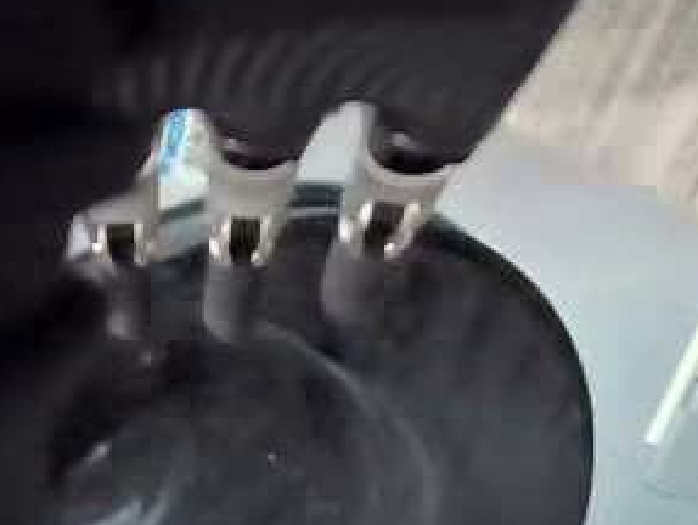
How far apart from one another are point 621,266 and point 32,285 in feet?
1.678

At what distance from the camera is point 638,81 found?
80.2 cm

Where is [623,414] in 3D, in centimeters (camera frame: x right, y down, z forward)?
(18.8, 11.0, 56.2)

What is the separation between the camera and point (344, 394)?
1.409 ft

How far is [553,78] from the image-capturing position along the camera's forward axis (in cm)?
87.6

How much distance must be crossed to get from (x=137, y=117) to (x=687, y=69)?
30.87 inches

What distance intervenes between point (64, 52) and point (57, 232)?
0.012 metres

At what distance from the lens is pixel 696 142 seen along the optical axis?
744 millimetres

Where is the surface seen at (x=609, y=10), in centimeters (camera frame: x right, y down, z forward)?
(23.7, -23.1, 84.6)

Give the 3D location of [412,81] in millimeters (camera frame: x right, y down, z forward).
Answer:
(5, -15, 72)

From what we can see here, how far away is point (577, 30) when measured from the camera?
0.869 metres

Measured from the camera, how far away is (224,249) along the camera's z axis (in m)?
0.162

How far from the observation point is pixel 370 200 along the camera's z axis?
13.5 centimetres

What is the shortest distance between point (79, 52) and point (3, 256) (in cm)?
1.4

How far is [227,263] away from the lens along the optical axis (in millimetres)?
166

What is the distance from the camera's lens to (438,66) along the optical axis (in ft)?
0.233
